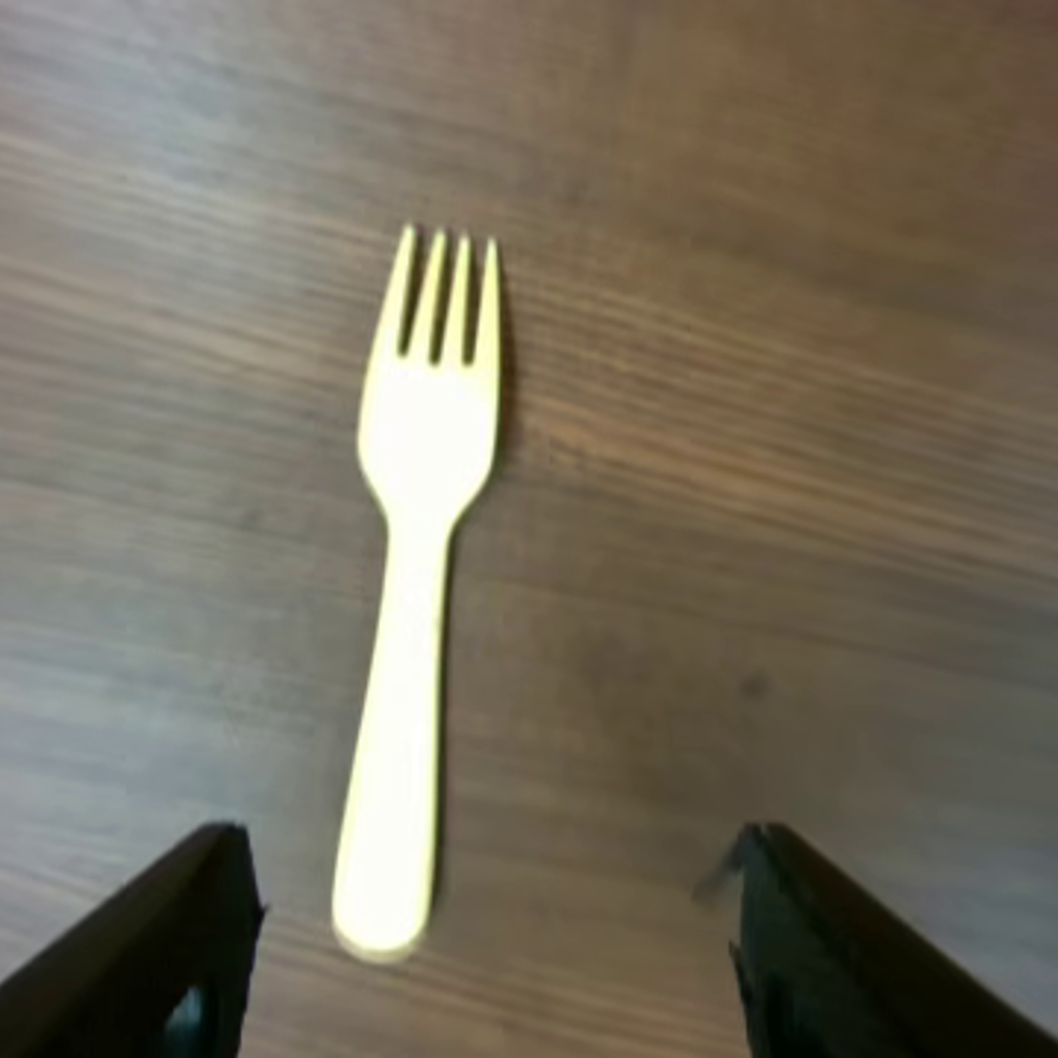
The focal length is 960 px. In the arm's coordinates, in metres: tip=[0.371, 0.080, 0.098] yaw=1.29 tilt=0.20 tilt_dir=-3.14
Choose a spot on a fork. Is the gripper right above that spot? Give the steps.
Fork: pixel (433, 380)
Where the gripper would land: (531, 558)
Error right in the picture ≈ -0.019 m
Error up in the picture ≈ 0.038 m
Picture right, in the arm's axes = (cos(yaw), sin(yaw)) = (cos(1.29), sin(1.29)) = (0.277, 0.961)
Picture up, in the arm's axes = (-sin(yaw), cos(yaw)) = (-0.961, 0.277)
Move = error right × picture right + error up × picture up = -0.019 × (0.277, 0.961) + 0.038 × (-0.961, 0.277) = (-0.042, -0.008) m
Target = tip + move = (0.371, 0.080) + (-0.042, -0.008) = (0.329, 0.072) m
Length of the move = √((-0.042)² + (-0.008)²) = 0.043 m
Lined up (within 0.02 m)? 0.043 ≥ 0.02, so no
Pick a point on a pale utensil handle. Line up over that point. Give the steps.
Pale utensil handle: pixel (389, 836)
Where the gripper would land: (531, 558)
Error right in the picture ≈ -0.031 m
Error up in the picture ≈ -0.065 m
Picture right, in the arm's axes = (cos(yaw), sin(yaw)) = (cos(1.29), sin(1.29)) = (0.277, 0.961)
Picture up, in the arm's axes = (-sin(yaw), cos(yaw)) = (-0.961, 0.277)
Move = error right × picture right + error up × picture up = -0.031 × (0.277, 0.961) + (-0.065) × (-0.961, 0.277) = (0.054, -0.048) m
Target = tip + move = (0.371, 0.080) + (0.054, -0.048) = (0.425, 0.032) m
Length of the move = √(0.054² + (-0.048)²) = 0.072 m
Lined up to begin with (within 0.02 m)? 0.072 ≥ 0.02, so no
